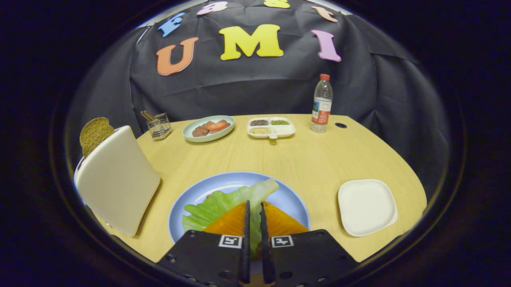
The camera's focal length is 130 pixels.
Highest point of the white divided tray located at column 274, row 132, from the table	18 mm.
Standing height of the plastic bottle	231 mm.
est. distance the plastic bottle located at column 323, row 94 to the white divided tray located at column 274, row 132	227 mm.
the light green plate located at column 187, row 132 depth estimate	442 mm.
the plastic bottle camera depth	356 mm.
